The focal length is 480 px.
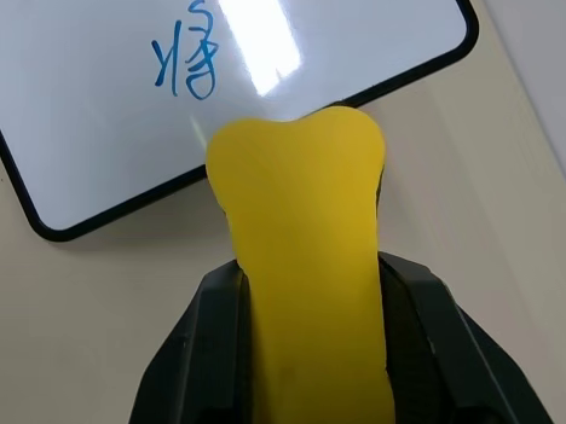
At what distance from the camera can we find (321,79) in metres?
0.197

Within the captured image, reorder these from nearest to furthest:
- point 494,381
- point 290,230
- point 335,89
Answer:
point 494,381 < point 290,230 < point 335,89

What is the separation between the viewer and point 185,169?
7.70 inches

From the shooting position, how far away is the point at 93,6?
19.7cm

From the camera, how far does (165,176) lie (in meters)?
0.195

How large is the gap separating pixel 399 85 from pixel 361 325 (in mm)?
140

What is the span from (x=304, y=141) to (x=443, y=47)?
13.3 cm

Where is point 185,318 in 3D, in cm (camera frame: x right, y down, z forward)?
(-1.5, 1.7, 7.4)

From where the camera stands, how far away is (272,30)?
0.198m

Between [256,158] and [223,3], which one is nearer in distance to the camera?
[256,158]

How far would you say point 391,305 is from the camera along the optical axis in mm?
82

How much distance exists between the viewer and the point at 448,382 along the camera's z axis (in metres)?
0.062

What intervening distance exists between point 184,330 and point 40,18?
0.180 m

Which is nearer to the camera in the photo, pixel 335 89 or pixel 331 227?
pixel 331 227

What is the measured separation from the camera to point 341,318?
83mm

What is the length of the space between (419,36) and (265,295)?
0.156 metres

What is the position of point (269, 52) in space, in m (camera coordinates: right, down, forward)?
(-0.006, -0.065, 0.198)

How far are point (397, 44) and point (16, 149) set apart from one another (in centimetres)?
16.3

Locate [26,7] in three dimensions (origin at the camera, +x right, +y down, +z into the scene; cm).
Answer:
(-10.7, -8.5, 19.6)

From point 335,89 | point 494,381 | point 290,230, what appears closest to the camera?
point 494,381

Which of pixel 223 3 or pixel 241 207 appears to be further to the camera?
pixel 223 3

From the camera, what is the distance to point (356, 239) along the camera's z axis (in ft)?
0.287

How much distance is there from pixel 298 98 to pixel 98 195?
91mm
